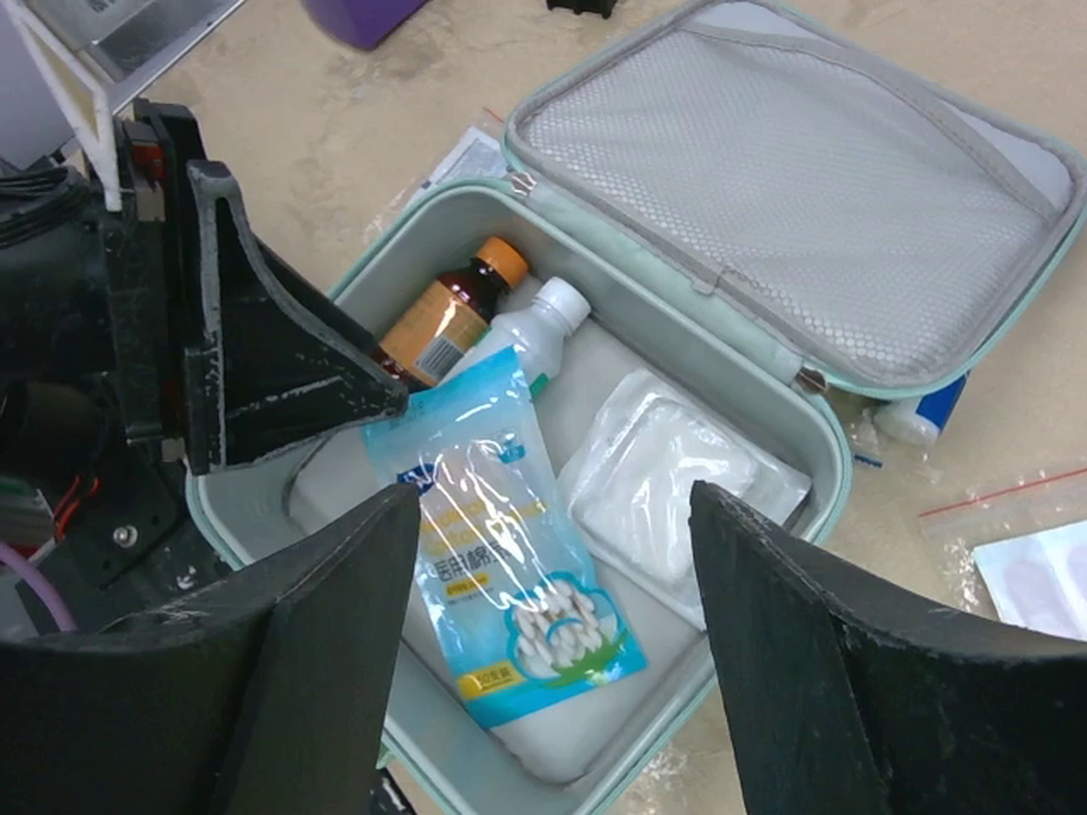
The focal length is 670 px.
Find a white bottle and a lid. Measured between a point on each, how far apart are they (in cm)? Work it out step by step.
White bottle: pixel (537, 330), depth ≈ 35.0 cm
Lid: pixel (561, 296), depth ≈ 35.6 cm
Offset in the image plane ≈ 2.3 cm
Depth offset = 35.6 − 35.0 = 0.6 cm
Straight-line distance = √(offset in the image plane² + depth offset²) = √(2.3² + 0.6²) = 2.4 cm
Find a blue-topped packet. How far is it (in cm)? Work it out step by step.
Location: (534, 635)
Edge pixels: (431, 390), (562, 700)
Apparent size = √((562 − 431)² + (700 − 390)²) = 337 px
Real size ≈ 16.9 cm
Distance = focal length × real size ÷ apparent size = 670 × 16.9 ÷ 337 = 33.6 cm
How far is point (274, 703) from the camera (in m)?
0.075
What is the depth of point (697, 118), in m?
0.347
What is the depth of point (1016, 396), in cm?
33.4
